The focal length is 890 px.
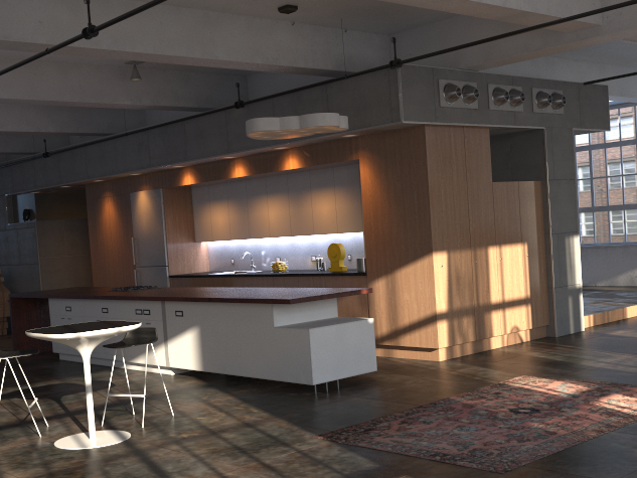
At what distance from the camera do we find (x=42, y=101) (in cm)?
1127

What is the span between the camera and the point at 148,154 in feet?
44.6

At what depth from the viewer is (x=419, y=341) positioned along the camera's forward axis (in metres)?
10.4

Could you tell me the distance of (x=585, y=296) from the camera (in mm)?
15173

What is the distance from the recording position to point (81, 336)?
690cm

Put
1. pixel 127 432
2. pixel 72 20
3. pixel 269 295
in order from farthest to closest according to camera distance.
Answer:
pixel 269 295
pixel 72 20
pixel 127 432

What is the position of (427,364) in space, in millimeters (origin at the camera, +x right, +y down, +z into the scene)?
(1231, 1426, 10059)

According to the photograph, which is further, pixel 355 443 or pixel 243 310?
pixel 243 310

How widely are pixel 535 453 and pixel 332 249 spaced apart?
20.2ft

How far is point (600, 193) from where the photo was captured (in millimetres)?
18804

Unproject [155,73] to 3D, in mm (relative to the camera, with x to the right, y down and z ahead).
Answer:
(-2244, -2265, 12321)

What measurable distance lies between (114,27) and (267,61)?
188 cm

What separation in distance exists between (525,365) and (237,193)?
5.78m

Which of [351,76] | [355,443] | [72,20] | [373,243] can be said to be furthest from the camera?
[373,243]

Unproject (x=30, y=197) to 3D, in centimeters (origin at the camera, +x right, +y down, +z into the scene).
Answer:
(-549, -78, 1698)

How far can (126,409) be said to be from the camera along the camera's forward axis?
8613 millimetres

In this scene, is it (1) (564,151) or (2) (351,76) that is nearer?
(2) (351,76)

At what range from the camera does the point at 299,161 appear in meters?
11.8

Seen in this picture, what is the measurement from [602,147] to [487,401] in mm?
12271

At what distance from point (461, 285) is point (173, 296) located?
3.36 meters

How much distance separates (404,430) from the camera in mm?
6911

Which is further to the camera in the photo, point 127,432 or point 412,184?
point 412,184

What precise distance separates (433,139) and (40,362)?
253 inches
